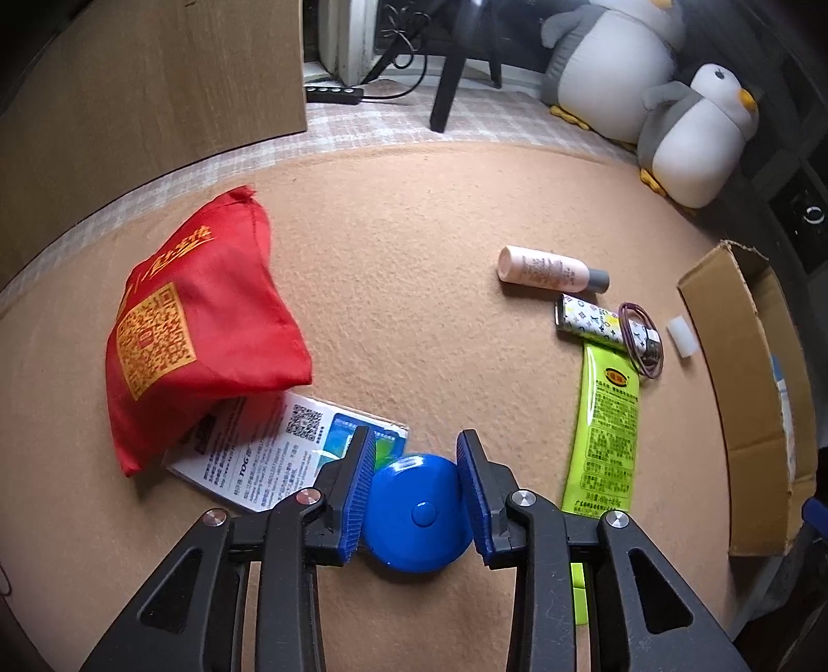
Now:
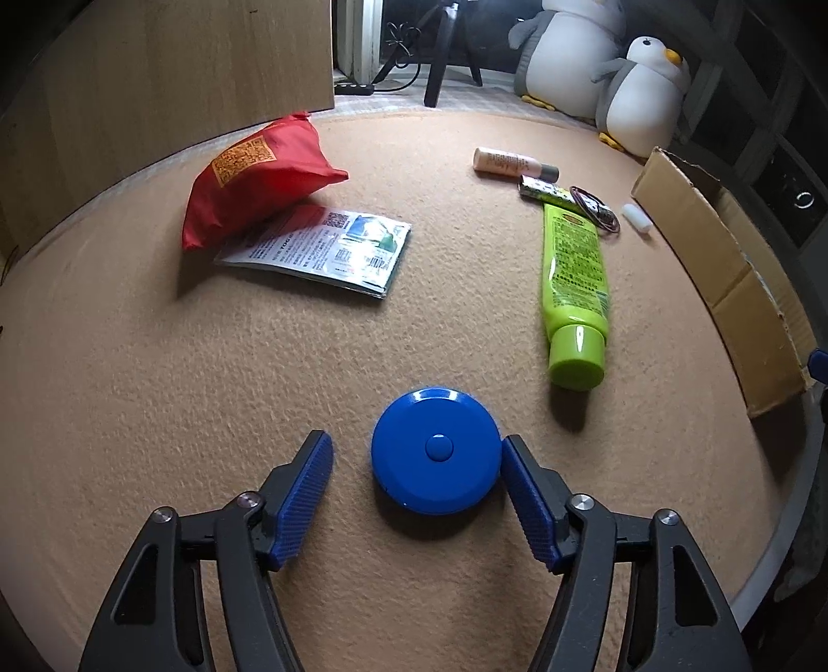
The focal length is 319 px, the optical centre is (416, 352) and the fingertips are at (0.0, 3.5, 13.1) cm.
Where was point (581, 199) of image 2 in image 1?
[630, 333]
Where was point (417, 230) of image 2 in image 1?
[415, 429]
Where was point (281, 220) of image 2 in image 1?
[231, 408]
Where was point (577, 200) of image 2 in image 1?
[625, 337]
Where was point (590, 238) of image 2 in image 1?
[631, 411]
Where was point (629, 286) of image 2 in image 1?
[652, 461]
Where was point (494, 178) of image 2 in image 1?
[525, 294]
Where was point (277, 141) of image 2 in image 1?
[196, 297]
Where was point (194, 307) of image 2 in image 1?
[161, 516]
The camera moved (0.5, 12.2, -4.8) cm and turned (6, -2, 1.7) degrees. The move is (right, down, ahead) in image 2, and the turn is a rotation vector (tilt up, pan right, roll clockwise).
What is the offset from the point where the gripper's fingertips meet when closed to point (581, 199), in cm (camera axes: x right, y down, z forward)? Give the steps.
Match in image 1: (630, 333)
Lens distortion: too large to triangulate
Depth ≈ 20.3 cm
Right of the camera ≈ 12.9 cm
Down from the camera ≈ -11.9 cm
Offset = (right, down, depth) − fingertips = (12.9, -11.9, 20.3) − (0.0, 3.5, 13.1) = (12.9, -15.4, 7.2) cm
Between the fingers? no
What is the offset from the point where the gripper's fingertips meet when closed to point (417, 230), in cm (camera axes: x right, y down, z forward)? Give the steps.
Match in image 1: (415, 429)
Lens distortion: small
With the camera's turn undone = (415, 429) rotated by (-6, 2, -1.7) degrees = (429, 465)
Parallax in y = 465 − 230 = 235 px
Pixels from centre = 465 − 352 = 113 px
Depth = (focal length × move down − pixels from centre × move ahead) / parallax = (319 × 12.2 − 113 × (-4.8)) / 235 = (3891.8 − (-542.4)) / 235 = 4434.2 / 235 = 18.9 cm
Right of the camera ≈ 0.1 cm
Down from the camera ≈ -7.6 cm
Offset = (right, down, depth) − fingertips = (0.1, -7.6, 18.9) − (0.0, 3.5, 13.1) = (0.1, -11.1, 5.8) cm
Between the fingers? no
